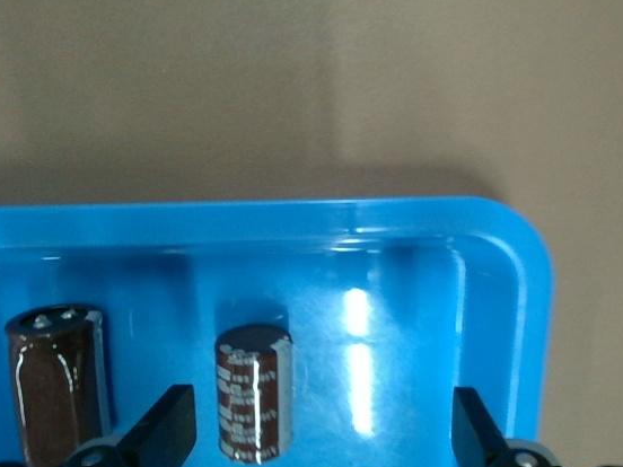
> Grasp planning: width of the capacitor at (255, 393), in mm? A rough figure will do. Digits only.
28
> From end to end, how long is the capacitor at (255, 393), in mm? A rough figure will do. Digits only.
54
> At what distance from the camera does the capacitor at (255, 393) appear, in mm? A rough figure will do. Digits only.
162
